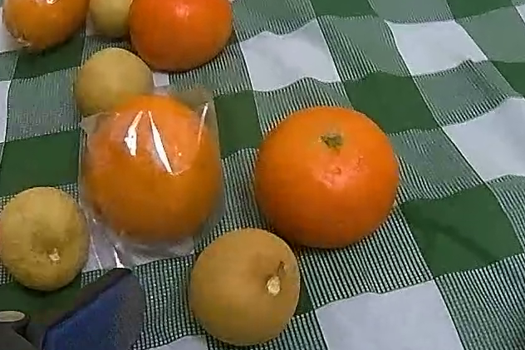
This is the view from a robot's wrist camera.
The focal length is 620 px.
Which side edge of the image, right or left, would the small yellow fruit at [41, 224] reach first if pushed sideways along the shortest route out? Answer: Left
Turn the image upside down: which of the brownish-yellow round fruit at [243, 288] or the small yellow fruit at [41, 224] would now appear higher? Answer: The brownish-yellow round fruit
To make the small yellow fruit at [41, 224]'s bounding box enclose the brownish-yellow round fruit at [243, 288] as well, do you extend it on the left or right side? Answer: Right
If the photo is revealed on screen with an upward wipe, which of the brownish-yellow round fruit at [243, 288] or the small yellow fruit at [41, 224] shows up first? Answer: The brownish-yellow round fruit
